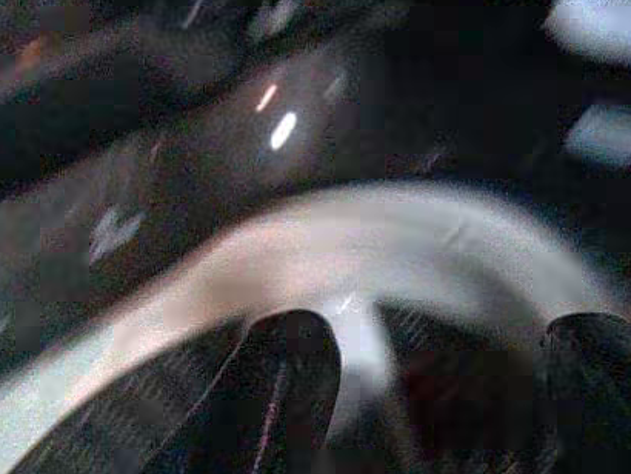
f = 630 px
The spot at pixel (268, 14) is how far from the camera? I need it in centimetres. 29.7 centimetres.
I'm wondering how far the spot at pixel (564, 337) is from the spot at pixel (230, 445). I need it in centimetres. 5.2 centimetres.
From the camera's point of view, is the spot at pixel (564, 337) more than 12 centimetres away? No.
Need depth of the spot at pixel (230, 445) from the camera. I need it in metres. 0.068 metres.
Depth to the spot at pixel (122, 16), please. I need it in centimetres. 27.3 centimetres.
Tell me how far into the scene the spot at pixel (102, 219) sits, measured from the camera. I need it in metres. 0.322 metres.
